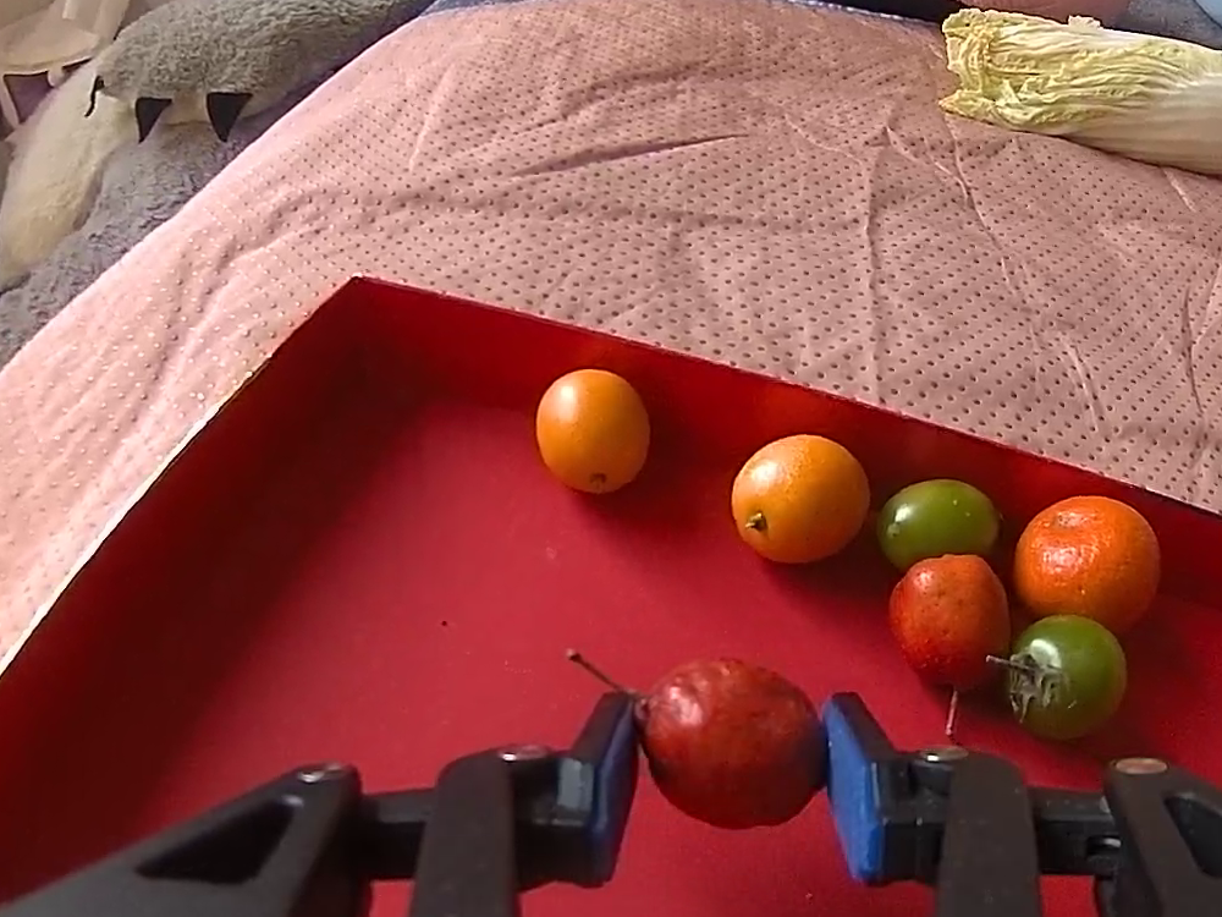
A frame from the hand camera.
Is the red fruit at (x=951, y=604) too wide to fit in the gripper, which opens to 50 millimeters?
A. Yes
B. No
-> B.
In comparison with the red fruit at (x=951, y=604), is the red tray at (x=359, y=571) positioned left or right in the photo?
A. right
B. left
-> B.
